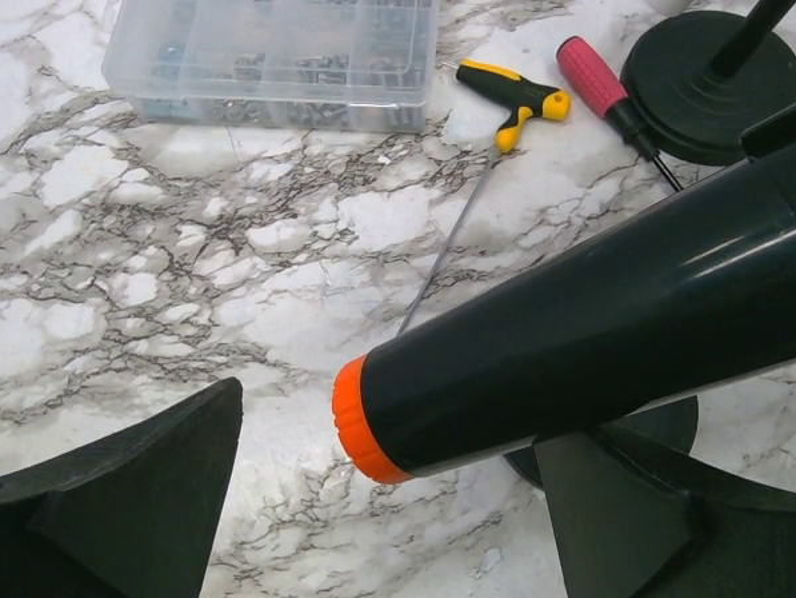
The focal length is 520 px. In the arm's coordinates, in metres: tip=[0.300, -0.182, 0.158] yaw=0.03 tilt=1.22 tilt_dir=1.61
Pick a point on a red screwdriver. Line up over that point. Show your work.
Red screwdriver: at (586, 70)
Going straight down, the gripper lands at: (384, 393)
Gap right in the picture ~ 0.117 m
Gap up in the picture ~ 0.234 m
Picture right, in the arm's axes = (cos(yaw), sin(yaw)) = (cos(0.03), sin(0.03)) = (1.000, 0.030)
Picture up, in the arm's axes = (-sin(yaw), cos(yaw)) = (-0.030, 1.000)
Move = gap right * picture right + gap up * picture up = 0.117 * (1.000, 0.030) + 0.234 * (-0.030, 1.000) = (0.110, 0.238) m
Target = tip + move = (0.300, -0.182) + (0.110, 0.238) = (0.410, 0.056) m
Distance to move = sqrt(0.110**2 + 0.238**2) = 0.262 m
Lined up before the move (within 0.02 m)? 0.262 >= 0.02, so no
